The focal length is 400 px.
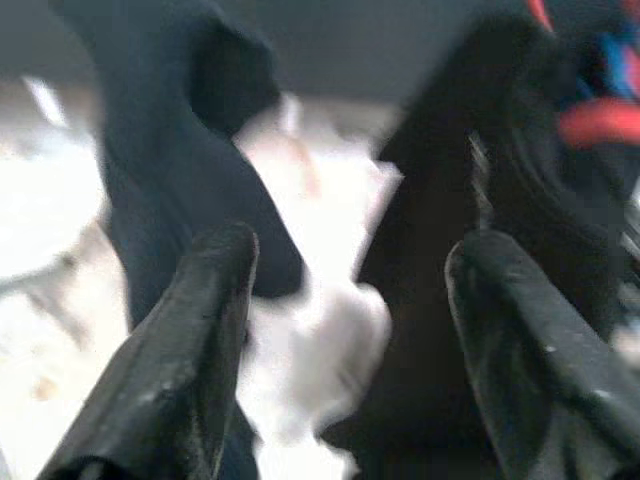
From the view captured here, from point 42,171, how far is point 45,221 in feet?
0.458

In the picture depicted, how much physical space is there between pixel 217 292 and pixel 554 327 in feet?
0.183

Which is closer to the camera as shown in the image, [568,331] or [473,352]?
[568,331]

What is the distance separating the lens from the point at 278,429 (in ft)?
2.441

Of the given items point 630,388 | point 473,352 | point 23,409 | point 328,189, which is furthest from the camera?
point 328,189

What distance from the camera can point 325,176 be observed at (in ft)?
3.484

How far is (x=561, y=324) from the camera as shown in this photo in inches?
2.44

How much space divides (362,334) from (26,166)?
33.41 inches

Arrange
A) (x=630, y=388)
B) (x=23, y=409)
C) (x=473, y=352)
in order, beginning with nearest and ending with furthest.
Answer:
1. (x=630, y=388)
2. (x=473, y=352)
3. (x=23, y=409)

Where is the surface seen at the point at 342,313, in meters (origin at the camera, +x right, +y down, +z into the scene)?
(0.055, 0.155, 0.892)

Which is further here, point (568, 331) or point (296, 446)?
point (296, 446)

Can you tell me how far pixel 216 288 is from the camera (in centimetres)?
7.1

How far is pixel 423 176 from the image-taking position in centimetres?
21.9

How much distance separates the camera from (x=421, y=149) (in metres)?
0.214

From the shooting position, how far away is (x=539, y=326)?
0.063 m

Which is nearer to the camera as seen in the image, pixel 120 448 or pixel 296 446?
pixel 120 448

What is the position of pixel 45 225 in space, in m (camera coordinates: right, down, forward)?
(-0.578, -0.040, 0.844)

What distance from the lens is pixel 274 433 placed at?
2.422 feet

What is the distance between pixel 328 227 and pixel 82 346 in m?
0.574

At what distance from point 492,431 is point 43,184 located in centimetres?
105.7

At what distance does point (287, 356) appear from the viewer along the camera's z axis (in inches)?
32.30

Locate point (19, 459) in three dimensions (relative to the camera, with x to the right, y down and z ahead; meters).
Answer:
(-0.478, 0.345, 0.642)

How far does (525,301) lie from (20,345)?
88.9cm
